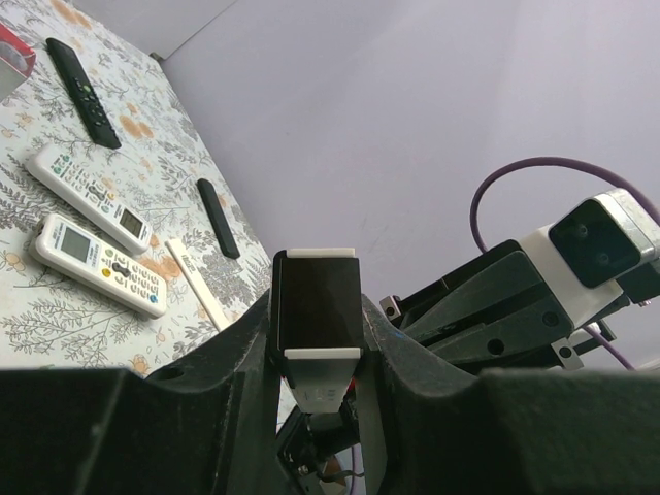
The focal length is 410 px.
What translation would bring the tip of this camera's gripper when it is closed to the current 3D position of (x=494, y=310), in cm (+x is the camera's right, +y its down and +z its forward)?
(9.3, 1.4, 6.6)

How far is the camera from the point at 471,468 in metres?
0.037

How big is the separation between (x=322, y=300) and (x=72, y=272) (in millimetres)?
305

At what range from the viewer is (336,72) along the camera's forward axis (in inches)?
31.94

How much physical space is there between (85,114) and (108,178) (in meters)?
0.089

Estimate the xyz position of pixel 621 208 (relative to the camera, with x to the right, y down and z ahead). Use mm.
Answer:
(155, -22, 207)

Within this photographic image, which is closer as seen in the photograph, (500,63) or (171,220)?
(171,220)

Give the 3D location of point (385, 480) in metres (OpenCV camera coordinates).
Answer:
(0.012, 0.042, 0.074)

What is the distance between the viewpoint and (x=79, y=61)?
1.821 feet

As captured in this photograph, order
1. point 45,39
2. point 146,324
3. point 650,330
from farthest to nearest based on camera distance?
1. point 650,330
2. point 45,39
3. point 146,324

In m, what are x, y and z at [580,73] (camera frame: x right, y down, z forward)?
(0.462, -0.317, 0.714)

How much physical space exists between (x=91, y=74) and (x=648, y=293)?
0.665 m

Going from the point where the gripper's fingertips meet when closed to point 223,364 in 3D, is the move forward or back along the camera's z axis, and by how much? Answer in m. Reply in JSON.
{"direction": "back", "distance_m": 0.069}

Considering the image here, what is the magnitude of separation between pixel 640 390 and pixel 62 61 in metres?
0.628

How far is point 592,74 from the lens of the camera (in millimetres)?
710

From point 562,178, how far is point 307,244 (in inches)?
19.48

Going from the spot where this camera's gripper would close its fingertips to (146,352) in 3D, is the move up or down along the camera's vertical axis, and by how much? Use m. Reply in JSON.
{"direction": "down", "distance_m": 0.077}

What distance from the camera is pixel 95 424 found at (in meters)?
0.032

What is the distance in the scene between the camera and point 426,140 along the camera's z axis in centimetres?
78.0

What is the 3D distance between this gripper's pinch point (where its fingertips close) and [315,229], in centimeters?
69.1

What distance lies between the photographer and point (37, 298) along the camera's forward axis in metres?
0.306

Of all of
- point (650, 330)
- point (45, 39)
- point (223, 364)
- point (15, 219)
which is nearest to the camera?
point (223, 364)

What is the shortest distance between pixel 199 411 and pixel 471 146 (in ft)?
2.636

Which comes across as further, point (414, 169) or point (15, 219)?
point (414, 169)

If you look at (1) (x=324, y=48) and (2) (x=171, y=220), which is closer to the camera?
(2) (x=171, y=220)

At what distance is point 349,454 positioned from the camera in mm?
665

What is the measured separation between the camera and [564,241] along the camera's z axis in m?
0.231
